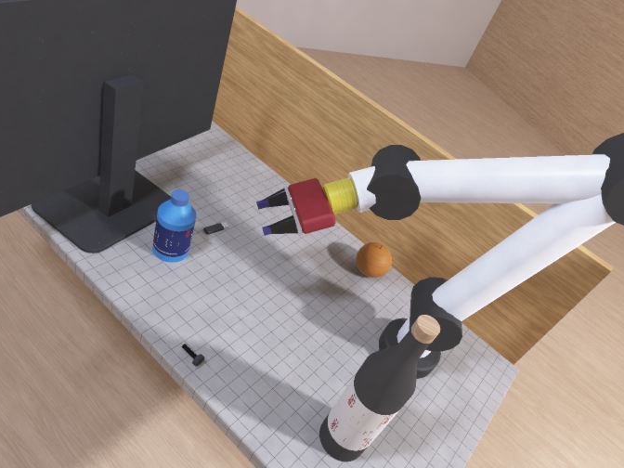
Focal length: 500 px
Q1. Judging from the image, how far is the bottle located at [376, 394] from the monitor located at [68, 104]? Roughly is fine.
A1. Between the bottle located at [376, 394] and the monitor located at [68, 104], the distance is 0.61 meters.

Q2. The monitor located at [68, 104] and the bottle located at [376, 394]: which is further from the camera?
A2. Of the monitor located at [68, 104] and the bottle located at [376, 394], the camera is farther from the monitor.

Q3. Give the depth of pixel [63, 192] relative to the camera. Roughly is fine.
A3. Seen from the camera, pixel [63, 192] lies at a depth of 0.96 meters.

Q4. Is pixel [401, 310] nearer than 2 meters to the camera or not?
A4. Yes.

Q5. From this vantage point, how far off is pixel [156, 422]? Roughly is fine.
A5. Pixel [156, 422] lies at roughly 1.43 meters from the camera.

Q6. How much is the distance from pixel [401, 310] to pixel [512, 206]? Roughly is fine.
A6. The actual distance between pixel [401, 310] and pixel [512, 206] is close to 0.32 meters.

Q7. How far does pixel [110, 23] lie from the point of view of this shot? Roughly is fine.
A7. In this image, the depth of pixel [110, 23] is roughly 0.73 meters.

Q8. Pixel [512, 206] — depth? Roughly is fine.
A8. Pixel [512, 206] is at a depth of 1.04 meters.

